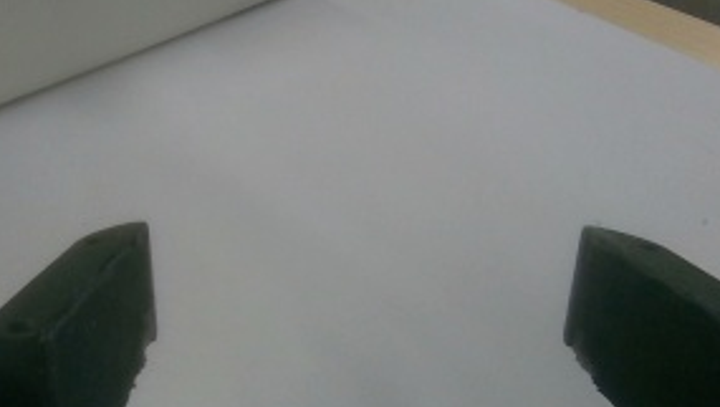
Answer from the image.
- Camera distance of the spot at column 463, row 74? Reply in plain English.
- Roughly 34.9 centimeters.
- The spot at column 544, row 109 or the spot at column 420, row 231, farther from camera? Reply in plain English.
- The spot at column 544, row 109 is further away.
- How big is the depth gap between the spot at column 236, row 97 and the spot at column 228, row 390? Reply in plain English.
- Estimated 12.1 centimeters.
- Work out how much farther the spot at column 261, row 56 lies from the camera than the spot at column 423, row 357 does. Reply in plain English.
- by 13.6 centimeters
